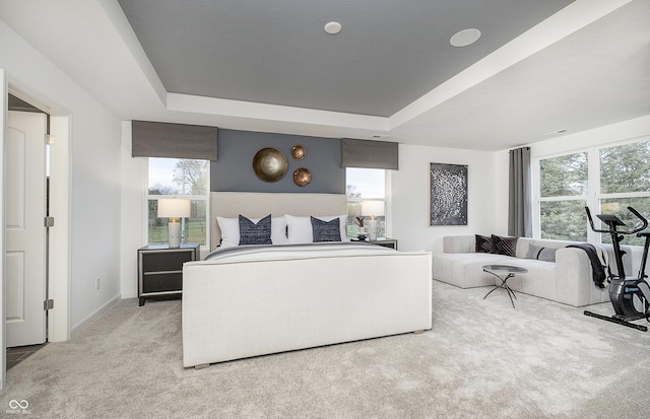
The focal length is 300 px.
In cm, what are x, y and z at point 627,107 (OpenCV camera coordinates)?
(365, -124, 367)

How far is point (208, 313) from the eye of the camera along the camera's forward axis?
7.03 ft

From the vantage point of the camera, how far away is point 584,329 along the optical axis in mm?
2877

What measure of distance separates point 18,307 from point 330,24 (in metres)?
3.47

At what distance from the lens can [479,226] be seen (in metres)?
6.18

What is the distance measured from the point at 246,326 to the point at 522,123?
442 cm

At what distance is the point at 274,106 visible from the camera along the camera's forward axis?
412cm

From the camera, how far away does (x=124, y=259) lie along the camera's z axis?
4.13 m

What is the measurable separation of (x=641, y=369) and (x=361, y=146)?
4.07 metres

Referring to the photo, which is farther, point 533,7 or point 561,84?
point 561,84

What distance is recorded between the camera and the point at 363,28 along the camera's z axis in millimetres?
2441

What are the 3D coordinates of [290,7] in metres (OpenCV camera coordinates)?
(-0.25, -1.46, 2.19)

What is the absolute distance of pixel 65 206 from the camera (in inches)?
107

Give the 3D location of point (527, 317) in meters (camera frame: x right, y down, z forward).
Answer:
(2.14, 1.14, 3.21)

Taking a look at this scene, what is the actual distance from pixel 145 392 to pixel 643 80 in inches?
194

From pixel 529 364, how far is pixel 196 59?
3806mm

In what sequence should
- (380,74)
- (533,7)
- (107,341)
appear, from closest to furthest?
(533,7) < (107,341) < (380,74)

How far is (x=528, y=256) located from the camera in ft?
15.8

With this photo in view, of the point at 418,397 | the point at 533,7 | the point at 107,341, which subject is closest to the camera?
the point at 418,397

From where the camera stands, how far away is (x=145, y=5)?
215 centimetres

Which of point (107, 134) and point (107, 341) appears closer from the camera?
point (107, 341)

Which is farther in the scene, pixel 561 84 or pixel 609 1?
pixel 561 84

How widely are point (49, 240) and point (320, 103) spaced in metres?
3.23
